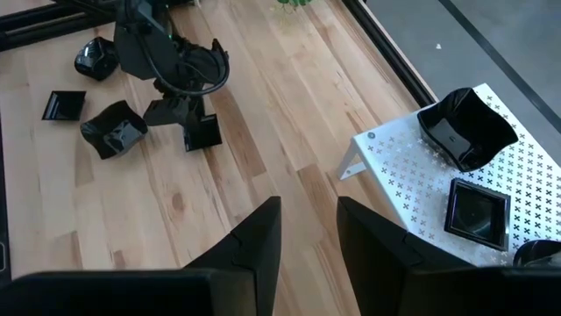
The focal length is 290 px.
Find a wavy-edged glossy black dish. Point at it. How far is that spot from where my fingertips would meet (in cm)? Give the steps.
Where the fingertips would meet: pixel (313, 206), depth: about 10.9 cm
Wavy-edged glossy black dish: pixel (465, 128), depth: about 35.2 cm
Ahead = object depth - fingertip depth = 35.2 - 10.9 = 24.3 cm
Right of the fingertips: about 21.2 cm
Down from the fingertips: about -5.5 cm
Straight-line distance = sqrt(ahead^2 + right^2 + down^2) = sqrt(24.3^2 + 21.2^2 + (-5.5)^2) = 32.7 cm
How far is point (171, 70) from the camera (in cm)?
36.2
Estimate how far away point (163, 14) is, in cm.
35.9
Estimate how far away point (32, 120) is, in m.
0.513
